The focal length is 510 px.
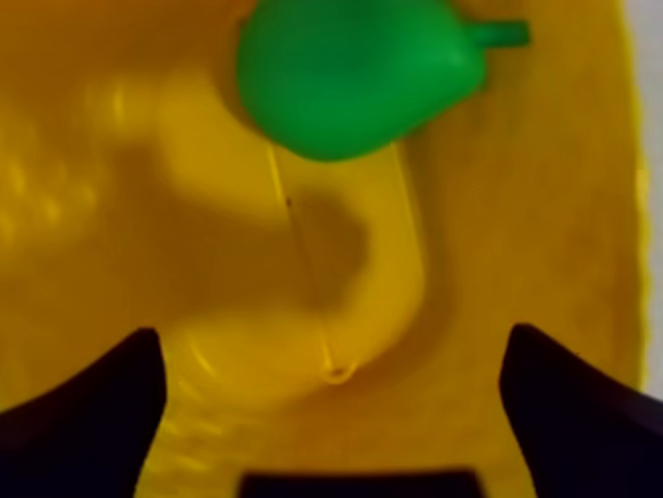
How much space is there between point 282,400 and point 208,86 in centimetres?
14.0

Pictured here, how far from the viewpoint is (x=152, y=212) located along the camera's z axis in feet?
0.663

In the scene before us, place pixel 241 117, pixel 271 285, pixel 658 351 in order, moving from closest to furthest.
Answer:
pixel 241 117
pixel 271 285
pixel 658 351

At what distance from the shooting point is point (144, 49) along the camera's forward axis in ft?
0.593

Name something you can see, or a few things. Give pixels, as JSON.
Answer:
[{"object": "green pear", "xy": [352, 73]}, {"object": "yellow basket", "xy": [43, 199]}]

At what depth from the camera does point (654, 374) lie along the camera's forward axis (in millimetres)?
243

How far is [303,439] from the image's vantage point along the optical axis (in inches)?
8.22

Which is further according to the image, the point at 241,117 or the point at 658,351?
the point at 658,351

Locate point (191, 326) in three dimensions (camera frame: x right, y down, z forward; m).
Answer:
(-0.061, 0.034, 0.216)

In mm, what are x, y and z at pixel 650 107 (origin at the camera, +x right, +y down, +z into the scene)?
(150, -66, 200)

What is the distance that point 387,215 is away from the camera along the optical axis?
204mm

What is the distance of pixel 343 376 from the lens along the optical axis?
0.735 feet

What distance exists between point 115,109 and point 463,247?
149 millimetres

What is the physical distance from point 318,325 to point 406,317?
38 mm

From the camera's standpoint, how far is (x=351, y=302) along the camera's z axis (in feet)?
0.708

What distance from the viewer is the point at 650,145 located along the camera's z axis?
205mm

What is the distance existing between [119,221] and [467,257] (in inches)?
5.59
